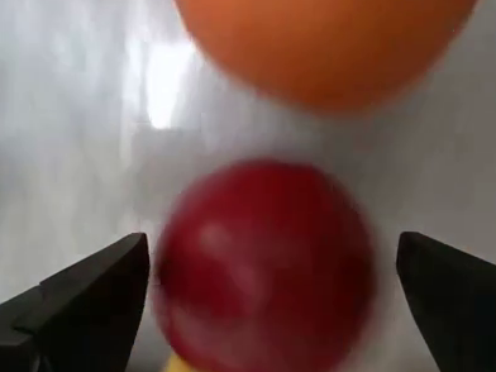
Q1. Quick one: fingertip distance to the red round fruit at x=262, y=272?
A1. 8 mm

